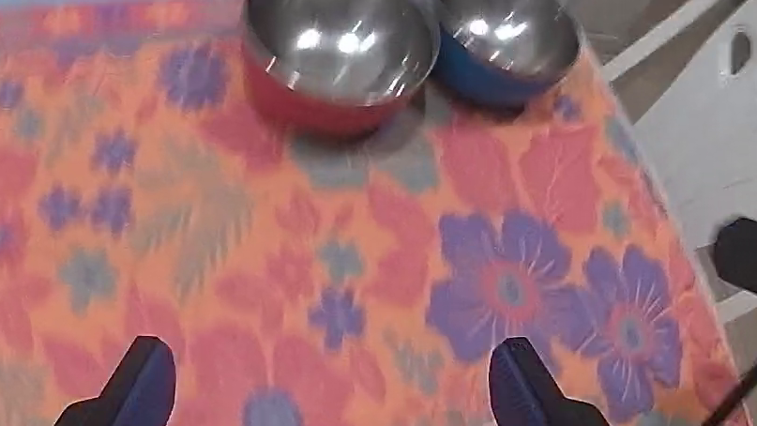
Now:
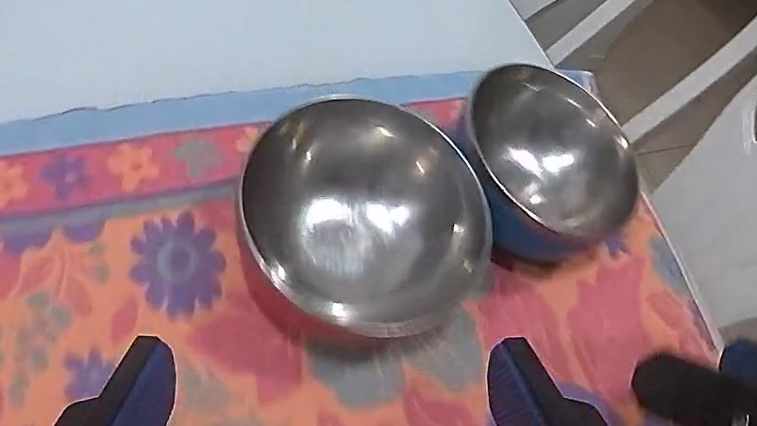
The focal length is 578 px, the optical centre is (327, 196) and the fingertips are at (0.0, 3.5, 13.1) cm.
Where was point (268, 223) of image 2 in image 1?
[264, 33]
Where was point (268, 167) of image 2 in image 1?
out of view
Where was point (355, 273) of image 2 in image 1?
[331, 88]
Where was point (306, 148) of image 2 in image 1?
out of view
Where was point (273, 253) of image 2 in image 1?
[266, 50]
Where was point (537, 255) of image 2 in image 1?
[488, 98]
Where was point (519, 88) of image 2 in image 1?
out of view
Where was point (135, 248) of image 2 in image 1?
[161, 65]
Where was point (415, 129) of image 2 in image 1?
out of view
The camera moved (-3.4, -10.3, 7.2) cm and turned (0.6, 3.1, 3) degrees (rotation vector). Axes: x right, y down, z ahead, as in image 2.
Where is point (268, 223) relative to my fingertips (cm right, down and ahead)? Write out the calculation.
In image 1: (264, 33)
Lens distortion: small
With the camera's turn undone = (264, 33) rotated by (-0.6, -3.1, -3) degrees = (224, 43)
Parallax in y = 43 - 223 = -180 px
Pixels from centre = 43 - 196 = -153 px
Depth = (focal length × move down - pixels from centre × move ahead) / parallax = (578 × (-10.3) - (-153) × 7.2) / (-180) = (-5953.4 - (-1101.6)) / (-180) = -4851.8 / (-180) = 27.0 cm
Right of the camera = (x - centre x) × depth / focal length = (268 - 327) × 27.0 / 578 = -2.8 cm
Down from the camera = (y - centre y) × depth / focal length = (223 - 196) × 27.0 / 578 = 1.3 cm
From the fingertips = (right, down, depth) - fingertips = (-2.8, 1.3, 27.0) - (0.0, 3.5, 13.1) = (-2.8, -2.2, 13.9) cm
If I closed now, would that point be between the fingertips? no
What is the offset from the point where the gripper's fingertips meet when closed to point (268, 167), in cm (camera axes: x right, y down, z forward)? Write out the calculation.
In image 1: out of view, so can't triangulate
Depth ≈ 26.6 cm
Right of the camera = (x - centre x) × depth / focal length = (268 - 327) × 26.6 / 578 = -2.7 cm
Down from the camera = (y - centre y) × depth / focal length = (167 - 196) × 26.6 / 578 = -1.3 cm
From the fingertips = (right, down, depth) - fingertips = (-2.7, -1.3, 26.6) - (0.0, 3.5, 13.1) = (-2.7, -4.8, 13.5) cm
If I closed now, would that point be between the fingertips? no
